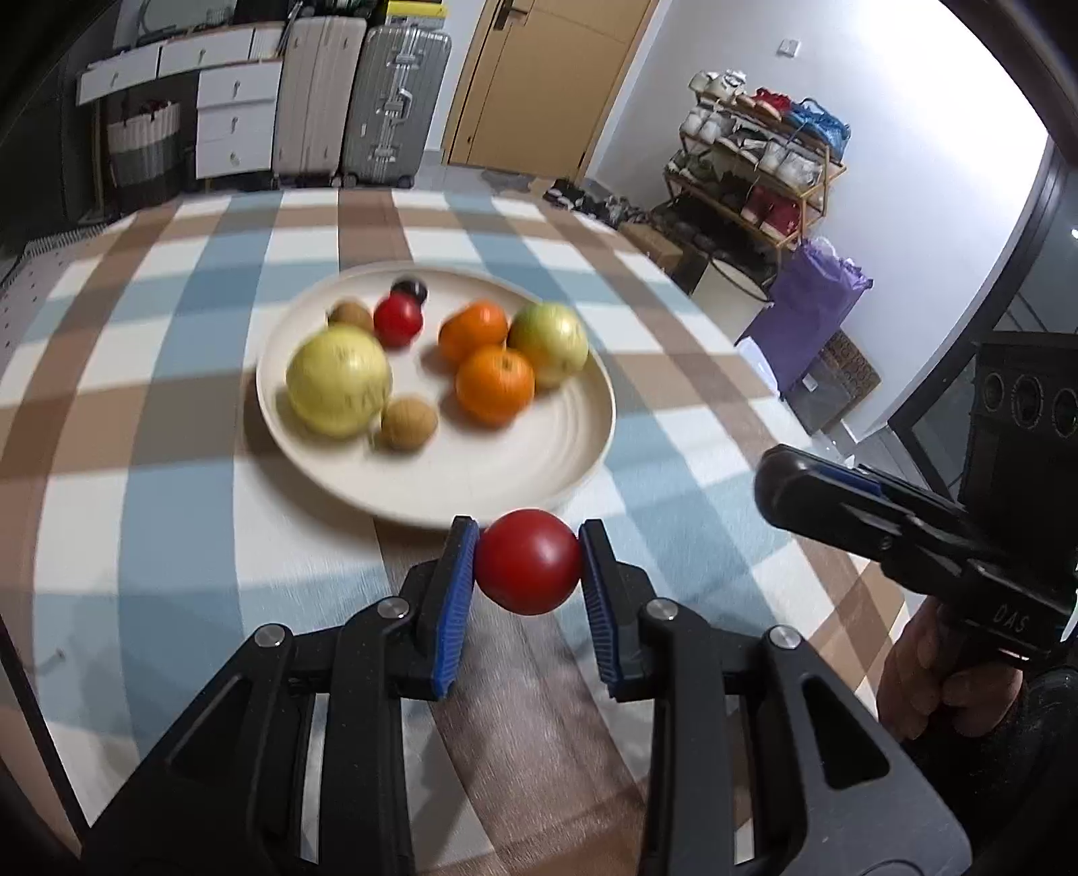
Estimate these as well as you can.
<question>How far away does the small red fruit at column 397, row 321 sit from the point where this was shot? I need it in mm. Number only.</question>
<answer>244</answer>
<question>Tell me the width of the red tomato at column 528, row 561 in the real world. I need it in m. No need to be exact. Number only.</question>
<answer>0.03</answer>
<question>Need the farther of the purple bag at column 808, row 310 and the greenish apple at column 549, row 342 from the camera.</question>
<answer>purple bag</answer>
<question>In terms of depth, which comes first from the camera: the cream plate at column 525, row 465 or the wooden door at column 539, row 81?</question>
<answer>cream plate</answer>
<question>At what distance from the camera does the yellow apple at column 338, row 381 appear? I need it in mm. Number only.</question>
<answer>174</answer>
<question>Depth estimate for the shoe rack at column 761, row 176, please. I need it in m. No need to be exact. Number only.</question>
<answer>1.24</answer>
